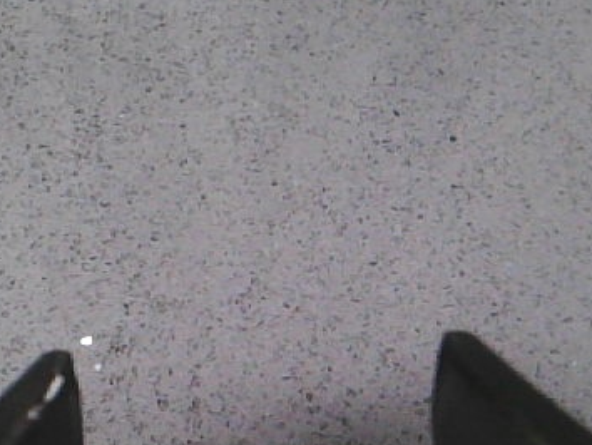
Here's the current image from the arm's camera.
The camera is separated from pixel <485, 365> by 0.105 metres.
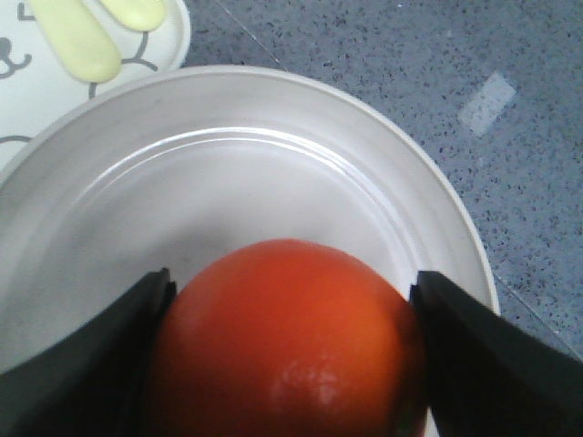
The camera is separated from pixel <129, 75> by 0.187 metres.
